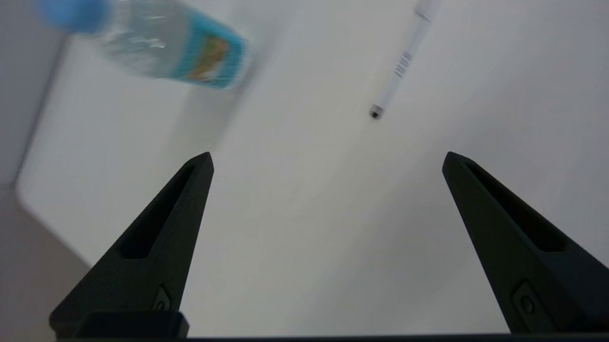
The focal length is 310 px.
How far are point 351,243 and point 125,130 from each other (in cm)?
29.9

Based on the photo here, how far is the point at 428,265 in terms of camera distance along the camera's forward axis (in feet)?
0.950

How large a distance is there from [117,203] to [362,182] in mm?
312

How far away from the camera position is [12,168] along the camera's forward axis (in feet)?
1.362

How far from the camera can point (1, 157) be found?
1.295 feet

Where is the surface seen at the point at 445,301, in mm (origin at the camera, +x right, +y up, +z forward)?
(130, -120, 289)

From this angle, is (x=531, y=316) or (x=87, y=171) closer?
(x=531, y=316)

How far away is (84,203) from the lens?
0.407 metres

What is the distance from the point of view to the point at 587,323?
6.1 cm

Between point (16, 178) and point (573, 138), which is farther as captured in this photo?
point (16, 178)

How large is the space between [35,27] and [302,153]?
333 millimetres

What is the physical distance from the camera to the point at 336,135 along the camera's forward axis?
0.980ft

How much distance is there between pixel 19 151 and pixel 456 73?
54.0 centimetres

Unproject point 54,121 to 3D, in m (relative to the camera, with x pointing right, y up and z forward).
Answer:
(-0.336, 0.071, 0.402)

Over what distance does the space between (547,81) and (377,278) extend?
0.226 meters

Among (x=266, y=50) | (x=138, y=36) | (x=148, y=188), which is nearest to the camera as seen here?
(x=138, y=36)

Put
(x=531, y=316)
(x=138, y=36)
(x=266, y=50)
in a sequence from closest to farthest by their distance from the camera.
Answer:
(x=531, y=316) < (x=138, y=36) < (x=266, y=50)

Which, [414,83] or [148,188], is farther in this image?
[148,188]

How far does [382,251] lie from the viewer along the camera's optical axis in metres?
0.301

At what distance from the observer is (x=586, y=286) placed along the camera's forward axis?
65mm

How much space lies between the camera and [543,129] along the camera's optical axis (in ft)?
0.818

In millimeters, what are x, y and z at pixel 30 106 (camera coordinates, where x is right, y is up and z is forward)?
(-354, 88, 386)
